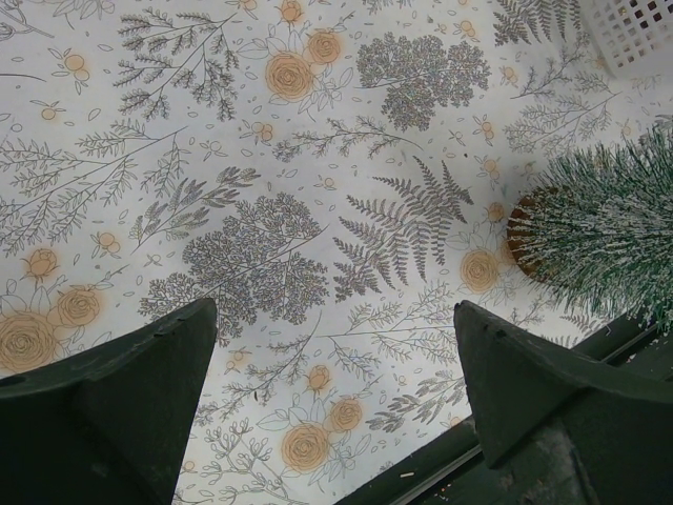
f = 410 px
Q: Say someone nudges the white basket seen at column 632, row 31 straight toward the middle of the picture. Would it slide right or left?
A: left
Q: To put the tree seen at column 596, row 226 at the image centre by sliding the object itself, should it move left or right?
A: left
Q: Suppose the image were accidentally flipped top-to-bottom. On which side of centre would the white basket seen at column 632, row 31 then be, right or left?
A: right
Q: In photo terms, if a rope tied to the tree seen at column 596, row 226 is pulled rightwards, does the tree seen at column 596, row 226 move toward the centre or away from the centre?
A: away from the centre
